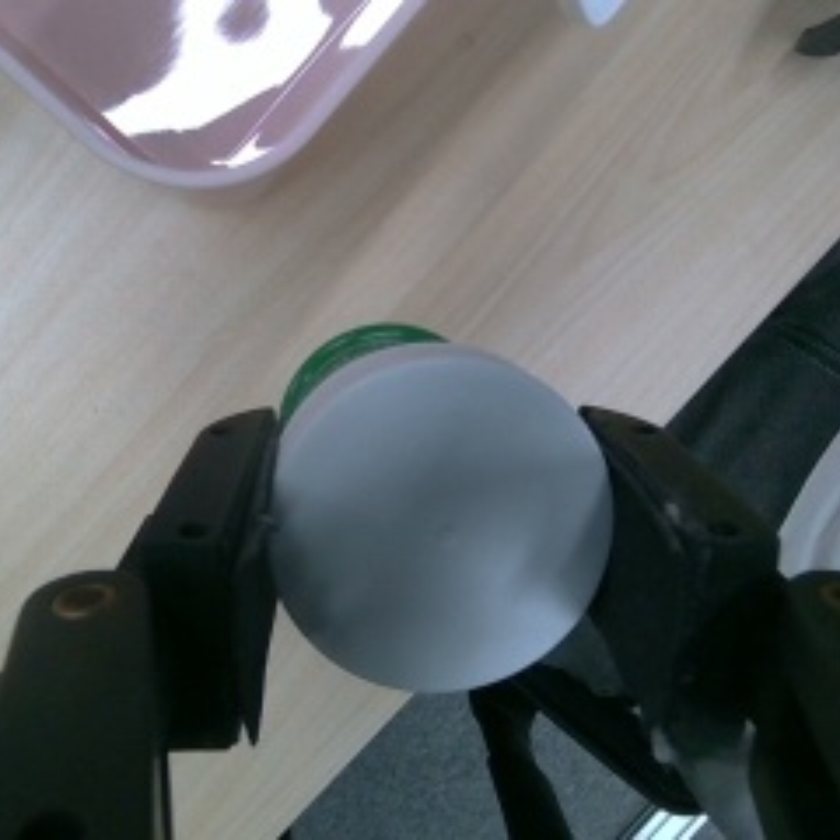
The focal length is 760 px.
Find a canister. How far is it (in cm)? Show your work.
Location: (435, 533)
Endpoints: (273, 494), (610, 527)
Apparent size = sqrt((610 - 273)^2 + (527 - 494)^2) = 339 px
Real size: about 3.9 cm
Distance = focal length * real size / apparent size = 760 * 3.9 / 339 = 8.7 cm
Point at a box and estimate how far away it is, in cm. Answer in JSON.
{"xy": [187, 89], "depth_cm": 23.7}
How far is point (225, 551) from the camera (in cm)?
7.3
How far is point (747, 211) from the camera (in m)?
0.278
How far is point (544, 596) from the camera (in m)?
0.087
